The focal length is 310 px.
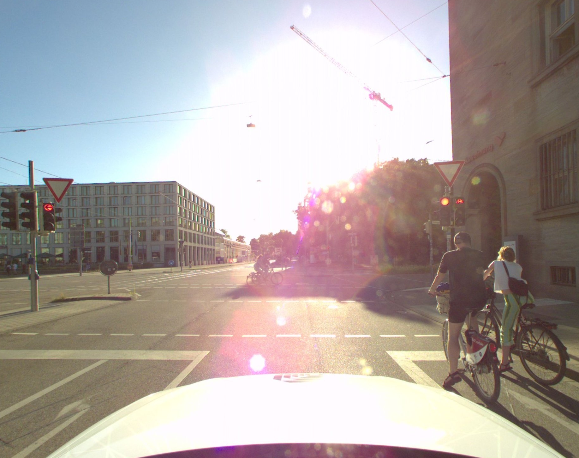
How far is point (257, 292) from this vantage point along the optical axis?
45.0ft

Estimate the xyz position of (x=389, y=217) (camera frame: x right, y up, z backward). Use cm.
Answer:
(1463, 157, -4478)

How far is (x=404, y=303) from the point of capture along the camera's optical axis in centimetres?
1026

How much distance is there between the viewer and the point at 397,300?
1106 cm

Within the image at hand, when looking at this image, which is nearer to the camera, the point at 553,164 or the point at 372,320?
the point at 372,320

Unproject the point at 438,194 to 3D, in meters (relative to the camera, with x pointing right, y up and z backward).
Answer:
(20.60, 4.52, -42.53)

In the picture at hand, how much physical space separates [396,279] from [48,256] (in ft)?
300

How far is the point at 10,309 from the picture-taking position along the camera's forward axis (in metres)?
9.92

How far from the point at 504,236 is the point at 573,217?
2350 mm

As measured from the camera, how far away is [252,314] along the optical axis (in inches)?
335

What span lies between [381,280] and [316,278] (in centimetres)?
499

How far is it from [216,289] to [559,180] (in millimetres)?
14128

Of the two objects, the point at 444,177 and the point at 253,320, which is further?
the point at 444,177

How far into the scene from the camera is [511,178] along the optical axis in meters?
10.7

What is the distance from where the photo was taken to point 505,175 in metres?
11.0

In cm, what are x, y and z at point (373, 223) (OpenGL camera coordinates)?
(1118, 59, -4112)

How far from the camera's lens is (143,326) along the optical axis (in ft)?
22.9

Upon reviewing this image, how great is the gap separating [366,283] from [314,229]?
30.2m

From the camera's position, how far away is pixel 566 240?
27.4ft

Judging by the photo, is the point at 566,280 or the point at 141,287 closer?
the point at 566,280

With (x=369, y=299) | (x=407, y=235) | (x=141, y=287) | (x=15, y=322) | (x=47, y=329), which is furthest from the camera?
(x=407, y=235)

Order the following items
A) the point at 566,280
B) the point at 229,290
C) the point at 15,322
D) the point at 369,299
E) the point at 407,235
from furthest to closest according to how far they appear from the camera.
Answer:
the point at 407,235
the point at 229,290
the point at 369,299
the point at 566,280
the point at 15,322

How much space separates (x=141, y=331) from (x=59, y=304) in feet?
19.2
